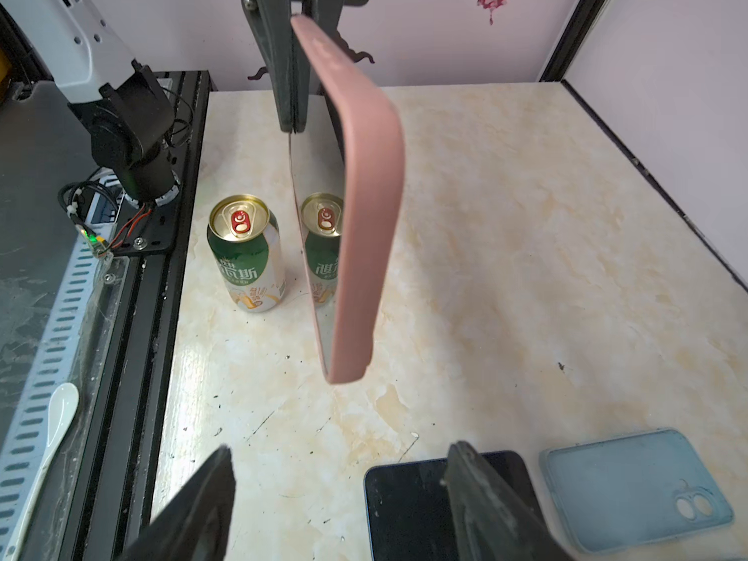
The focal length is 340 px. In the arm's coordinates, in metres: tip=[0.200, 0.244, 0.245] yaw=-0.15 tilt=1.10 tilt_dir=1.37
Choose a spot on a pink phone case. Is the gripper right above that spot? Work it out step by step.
Pink phone case: pixel (365, 108)
Spot straight below the gripper: (317, 514)
Gap right in the image ≈ -0.003 m
Gap up in the image ≈ 0.043 m
Image right, in the arm's axes = (cos(yaw), sin(yaw)) = (cos(-0.15), sin(-0.15)) = (0.989, -0.149)
Image up, in the arm's axes = (-sin(yaw), cos(yaw)) = (0.149, 0.989)
Move = gap right * image right + gap up * image up = -0.003 * (0.989, -0.149) + 0.043 * (0.149, 0.989) = (0.003, 0.043) m
Target = tip + move = (0.200, 0.244) + (0.003, 0.043) = (0.203, 0.287) m
Length of the move = sqrt(0.003^2 + 0.043^2) = 0.043 m
Lined up (within 0.02 m)? 0.043 >= 0.02, so no
